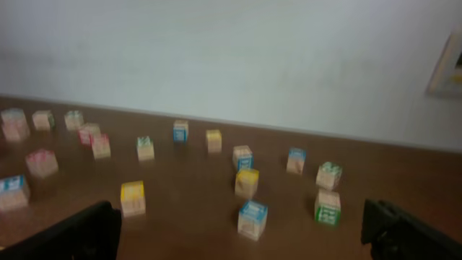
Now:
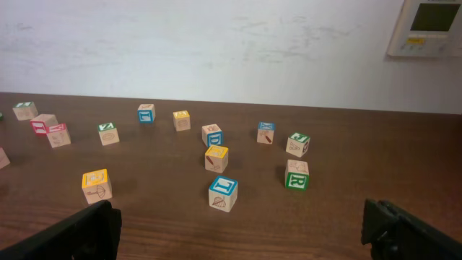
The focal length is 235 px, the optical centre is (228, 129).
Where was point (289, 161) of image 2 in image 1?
[320, 192]
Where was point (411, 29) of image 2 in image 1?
[456, 67]
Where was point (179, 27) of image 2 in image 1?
[218, 52]
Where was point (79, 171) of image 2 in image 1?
[118, 181]
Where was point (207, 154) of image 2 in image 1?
[238, 176]
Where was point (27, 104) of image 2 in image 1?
[76, 112]
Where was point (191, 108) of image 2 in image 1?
[223, 129]
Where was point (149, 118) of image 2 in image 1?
[183, 137]
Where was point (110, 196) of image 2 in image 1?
[143, 209]
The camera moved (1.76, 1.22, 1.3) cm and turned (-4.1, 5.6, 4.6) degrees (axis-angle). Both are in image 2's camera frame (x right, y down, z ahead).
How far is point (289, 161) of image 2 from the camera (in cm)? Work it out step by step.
Match in image 1: (320, 192)
Lens distortion: small
Without the rotation = (320, 192) rotated by (4.1, -5.6, -4.6) degrees = (297, 166)
Parallax in x = 297 - 289 = 8 px, too small to triangulate
Depth: about 36.8 cm
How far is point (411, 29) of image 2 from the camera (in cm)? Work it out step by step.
Match in image 1: (456, 67)
Lens distortion: small
Without the rotation = (456, 67) rotated by (4.1, -5.6, -4.6) degrees = (414, 38)
Parallax in y = 38 - 29 = 9 px, too small to triangulate
Depth: about 51.1 cm
